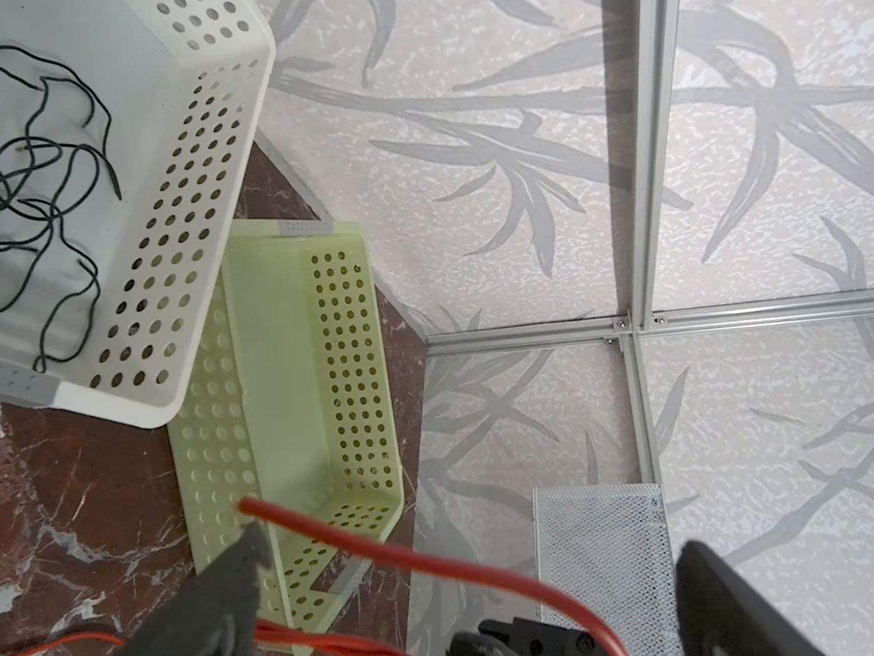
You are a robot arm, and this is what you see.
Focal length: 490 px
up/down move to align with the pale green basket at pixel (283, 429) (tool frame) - down 23.7 centimeters
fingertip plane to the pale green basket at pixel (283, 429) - 30.8 centimeters
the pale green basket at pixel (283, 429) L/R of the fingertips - left
